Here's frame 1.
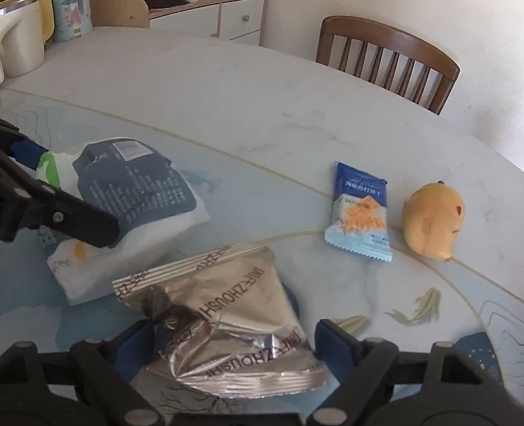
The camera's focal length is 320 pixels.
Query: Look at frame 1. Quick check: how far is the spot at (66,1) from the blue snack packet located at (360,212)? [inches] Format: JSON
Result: {"value_in": 26.2}
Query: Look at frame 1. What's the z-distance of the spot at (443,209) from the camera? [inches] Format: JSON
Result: {"value_in": 7.7}
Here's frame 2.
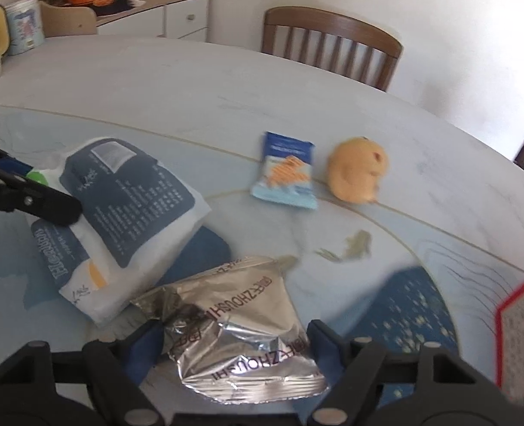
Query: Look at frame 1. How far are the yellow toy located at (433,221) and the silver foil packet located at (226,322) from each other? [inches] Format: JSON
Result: {"value_in": 6.1}
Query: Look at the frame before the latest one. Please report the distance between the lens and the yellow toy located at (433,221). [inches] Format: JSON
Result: {"value_in": 7.6}
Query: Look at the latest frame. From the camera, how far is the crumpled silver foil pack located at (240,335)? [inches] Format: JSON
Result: {"value_in": 4.4}
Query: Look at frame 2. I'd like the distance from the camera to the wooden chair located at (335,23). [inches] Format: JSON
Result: {"value_in": 33.8}
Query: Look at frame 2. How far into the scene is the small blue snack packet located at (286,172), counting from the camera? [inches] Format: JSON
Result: {"value_in": 10.0}
